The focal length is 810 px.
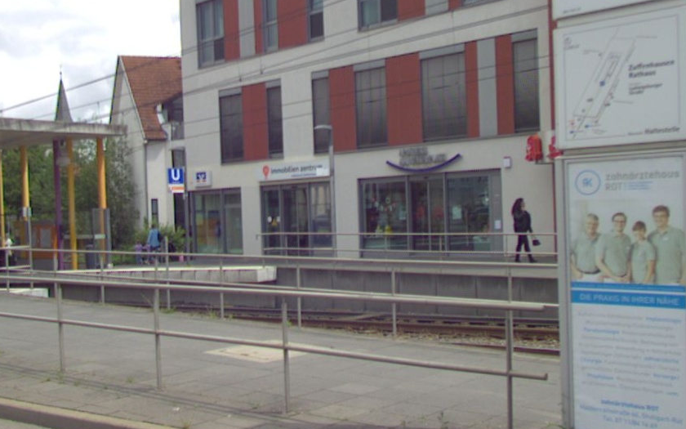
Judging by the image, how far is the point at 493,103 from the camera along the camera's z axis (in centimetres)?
2571

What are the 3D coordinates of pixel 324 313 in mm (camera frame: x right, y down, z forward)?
(-496, 2460, 21066)

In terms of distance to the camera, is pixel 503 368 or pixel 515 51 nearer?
pixel 503 368

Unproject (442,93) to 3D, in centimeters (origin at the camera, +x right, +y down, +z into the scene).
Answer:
(308, -375, 2682)

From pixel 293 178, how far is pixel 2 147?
1217cm

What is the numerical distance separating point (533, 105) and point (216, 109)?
43.7ft

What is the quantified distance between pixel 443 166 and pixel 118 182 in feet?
98.2

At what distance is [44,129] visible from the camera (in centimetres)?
2745

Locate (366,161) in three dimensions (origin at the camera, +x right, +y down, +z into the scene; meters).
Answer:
(0.73, -1.79, 28.61)

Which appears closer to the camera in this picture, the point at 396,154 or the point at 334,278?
the point at 334,278

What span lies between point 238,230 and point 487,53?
1785 centimetres

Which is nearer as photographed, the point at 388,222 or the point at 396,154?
the point at 396,154

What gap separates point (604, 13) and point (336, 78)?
24738 mm

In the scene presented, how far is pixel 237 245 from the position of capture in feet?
131

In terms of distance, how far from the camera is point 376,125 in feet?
93.2

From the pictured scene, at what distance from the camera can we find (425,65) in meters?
27.2

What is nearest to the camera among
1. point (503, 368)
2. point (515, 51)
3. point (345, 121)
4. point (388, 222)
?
point (503, 368)

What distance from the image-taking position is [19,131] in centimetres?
2655

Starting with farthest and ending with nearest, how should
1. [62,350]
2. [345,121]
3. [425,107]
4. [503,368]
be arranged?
[345,121] > [425,107] > [62,350] > [503,368]

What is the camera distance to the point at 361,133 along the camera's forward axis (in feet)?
94.4

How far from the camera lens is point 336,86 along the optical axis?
1152 inches

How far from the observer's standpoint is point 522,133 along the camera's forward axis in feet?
83.0

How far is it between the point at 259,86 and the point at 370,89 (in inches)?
206
